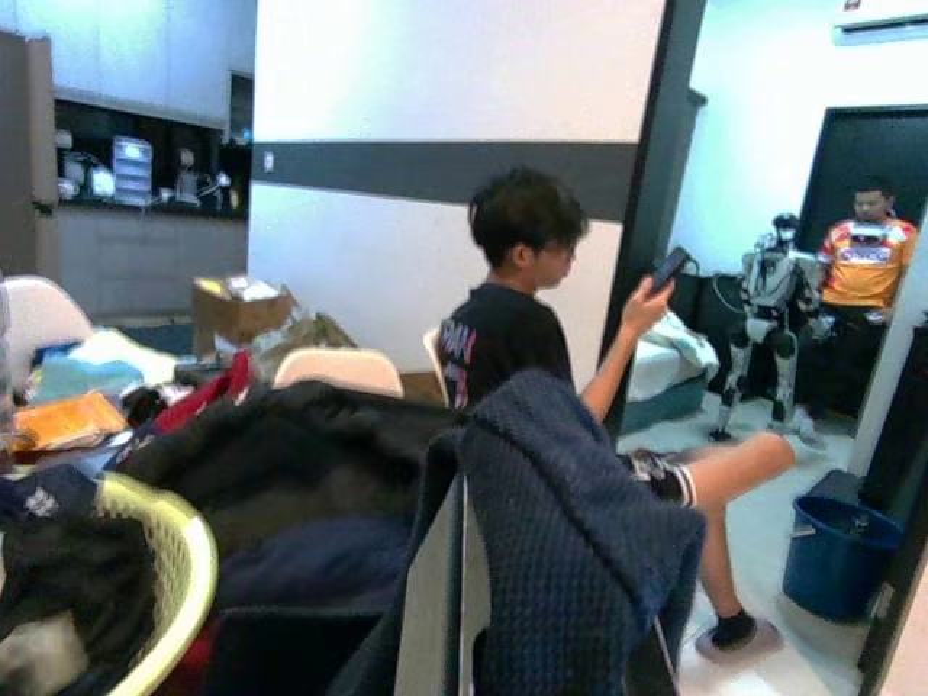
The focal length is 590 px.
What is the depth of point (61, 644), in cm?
39.3
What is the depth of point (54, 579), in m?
0.426
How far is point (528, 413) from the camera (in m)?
0.088
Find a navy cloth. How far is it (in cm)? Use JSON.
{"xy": [590, 557], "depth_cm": 6.8}
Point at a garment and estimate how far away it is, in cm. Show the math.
Location: (500, 334)
Edge pixels: (440, 353), (560, 326)
Apparent span = √((560 - 440)² + (353 - 326)²) = 123 px
Actual span ≈ 26.0 cm
Distance = focal length × actual span / apparent span = 590 × 26.0 / 123 = 124.7 cm
